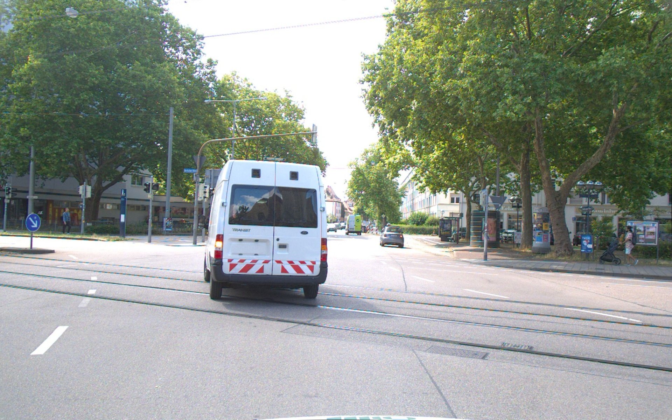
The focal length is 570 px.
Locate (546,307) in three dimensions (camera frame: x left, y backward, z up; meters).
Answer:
(-3.64, -10.03, -1.71)

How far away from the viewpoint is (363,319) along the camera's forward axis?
821 cm

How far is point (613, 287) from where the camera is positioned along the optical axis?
578 inches

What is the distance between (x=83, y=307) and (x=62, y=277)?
4.41 m

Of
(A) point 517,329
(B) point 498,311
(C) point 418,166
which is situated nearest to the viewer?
(A) point 517,329

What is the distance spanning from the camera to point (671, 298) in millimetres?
12381

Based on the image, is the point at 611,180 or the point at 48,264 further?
the point at 611,180

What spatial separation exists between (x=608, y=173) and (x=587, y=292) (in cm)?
2558

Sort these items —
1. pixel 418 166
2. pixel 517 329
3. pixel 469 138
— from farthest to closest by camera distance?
1. pixel 418 166
2. pixel 469 138
3. pixel 517 329

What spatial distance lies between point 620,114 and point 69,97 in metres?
36.2

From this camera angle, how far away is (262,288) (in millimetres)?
9676

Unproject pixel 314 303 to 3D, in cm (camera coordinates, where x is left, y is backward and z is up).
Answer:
(45, -950, -156)

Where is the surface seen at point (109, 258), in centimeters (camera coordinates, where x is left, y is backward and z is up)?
(741, -1806, -157)

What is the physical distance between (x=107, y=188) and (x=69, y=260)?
46.9 metres

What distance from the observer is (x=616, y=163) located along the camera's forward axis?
37.3 m

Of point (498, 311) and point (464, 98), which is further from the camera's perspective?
point (464, 98)

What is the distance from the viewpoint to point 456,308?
376 inches

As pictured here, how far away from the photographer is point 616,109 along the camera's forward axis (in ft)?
100

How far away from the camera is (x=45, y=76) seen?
127 feet

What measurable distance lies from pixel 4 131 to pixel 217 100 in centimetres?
1621

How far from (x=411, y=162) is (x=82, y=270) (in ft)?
133

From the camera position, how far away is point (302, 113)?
74.0 metres
